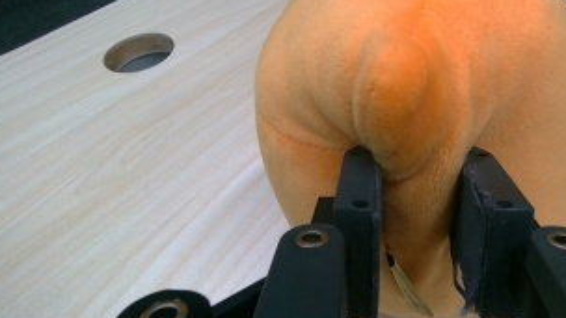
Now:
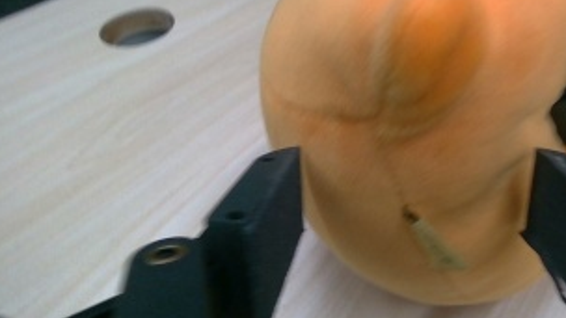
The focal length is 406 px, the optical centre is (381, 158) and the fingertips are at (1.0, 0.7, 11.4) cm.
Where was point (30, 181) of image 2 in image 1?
[42, 207]
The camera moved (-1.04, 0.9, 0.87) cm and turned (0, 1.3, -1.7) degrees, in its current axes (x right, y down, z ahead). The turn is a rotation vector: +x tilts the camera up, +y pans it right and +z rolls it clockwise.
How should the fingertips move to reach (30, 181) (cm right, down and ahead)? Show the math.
Same point in image 1: (42, 207)
Lens distortion: small
With the camera's turn undone = (42, 207) rotated by (0, -1.3, 1.7) degrees = (25, 198)
Disparity in y = 198 − 181 = 17 px
Pixels from centre = 198 − 158 = 40 px
Depth = (focal length × move down − pixels from centre × move ahead) ÷ disparity = (406 × 0.9 − 40 × 0.87) ÷ 17 = (365.4 − 34.8) ÷ 17 = 330.6 ÷ 17 = 19.4 cm
Right of the camera ≈ -17.0 cm
Down from the camera ≈ 1.1 cm
Offset = (right, down, depth) − fingertips = (-17.0, 1.1, 19.4) − (1.0, 0.7, 11.4) = (-18.0, 0.4, 8.0) cm
Is that point where the fingertips would close? no
